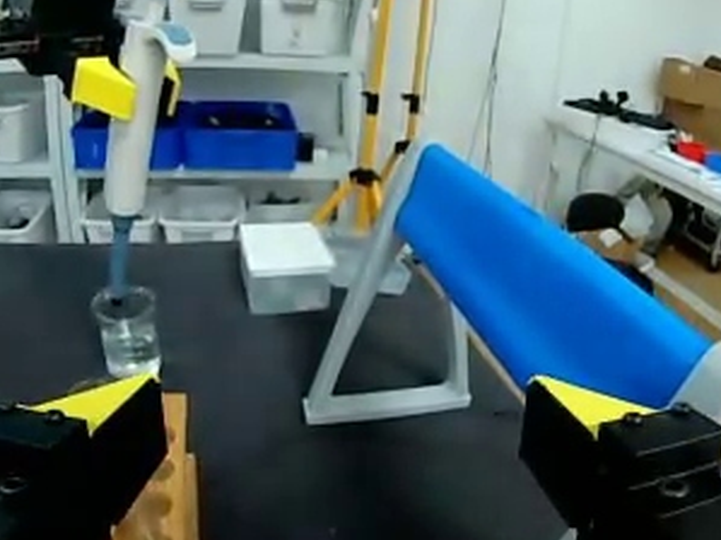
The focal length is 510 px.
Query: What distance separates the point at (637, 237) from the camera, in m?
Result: About 2.471 metres.
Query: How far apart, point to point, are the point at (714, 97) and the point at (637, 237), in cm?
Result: About 116.6 centimetres.
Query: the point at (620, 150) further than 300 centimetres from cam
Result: No.
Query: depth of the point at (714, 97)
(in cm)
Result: About 252.8 centimetres.
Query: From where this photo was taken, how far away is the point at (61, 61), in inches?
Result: About 9.8 inches.
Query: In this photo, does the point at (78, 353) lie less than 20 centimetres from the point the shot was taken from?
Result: No.
